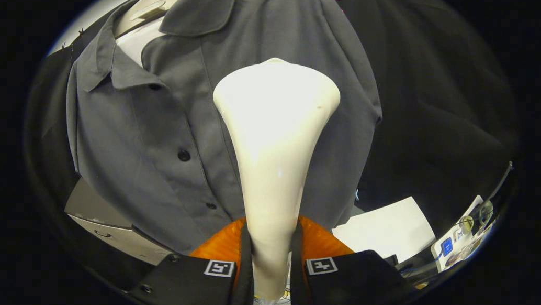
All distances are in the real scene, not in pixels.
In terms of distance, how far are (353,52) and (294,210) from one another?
0.577ft

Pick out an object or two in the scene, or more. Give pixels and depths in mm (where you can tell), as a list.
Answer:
- grey shirt (183,124): 169 mm
- white sheet (387,229): 568 mm
- garment steamer (274,161): 102 mm
- cable (499,182)
- grey box (99,214)

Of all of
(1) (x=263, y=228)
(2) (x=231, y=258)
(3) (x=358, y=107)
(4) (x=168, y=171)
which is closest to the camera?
(2) (x=231, y=258)

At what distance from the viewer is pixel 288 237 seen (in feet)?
0.349

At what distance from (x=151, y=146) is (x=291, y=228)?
0.189 metres

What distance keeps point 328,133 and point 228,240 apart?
6.27 inches

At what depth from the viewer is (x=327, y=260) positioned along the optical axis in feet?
0.211

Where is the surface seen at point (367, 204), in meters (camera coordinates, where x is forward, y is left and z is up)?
(1.073, -0.717, -0.450)

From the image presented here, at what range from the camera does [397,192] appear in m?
0.939

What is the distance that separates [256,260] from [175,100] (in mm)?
181

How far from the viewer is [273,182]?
0.103 metres

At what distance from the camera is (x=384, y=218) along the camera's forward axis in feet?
2.018

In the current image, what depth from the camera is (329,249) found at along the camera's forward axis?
0.268 ft

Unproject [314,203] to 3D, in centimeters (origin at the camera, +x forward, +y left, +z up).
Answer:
(25.5, -7.0, -9.3)

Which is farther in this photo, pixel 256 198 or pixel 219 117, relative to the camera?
pixel 219 117

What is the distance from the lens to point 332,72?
14.6cm

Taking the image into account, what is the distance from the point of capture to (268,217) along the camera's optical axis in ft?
0.340

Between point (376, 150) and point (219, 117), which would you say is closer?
point (219, 117)
